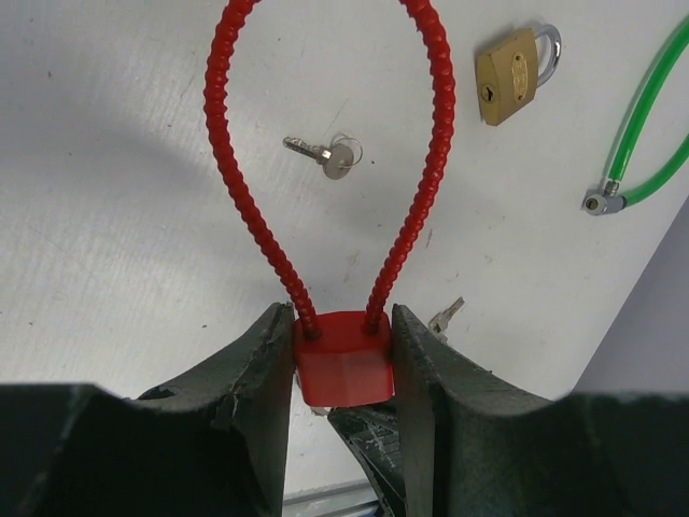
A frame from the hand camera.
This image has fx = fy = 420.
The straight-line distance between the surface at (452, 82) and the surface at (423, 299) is 244 mm.
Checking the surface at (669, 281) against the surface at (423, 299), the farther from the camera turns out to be the surface at (669, 281).
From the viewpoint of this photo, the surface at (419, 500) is 87 mm away.
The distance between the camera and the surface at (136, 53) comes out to 162 mm.
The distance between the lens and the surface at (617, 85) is 368 mm.
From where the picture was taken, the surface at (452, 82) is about 105 mm away.
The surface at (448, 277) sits 340 mm from the camera.
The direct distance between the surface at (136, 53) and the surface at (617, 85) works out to 389 mm.
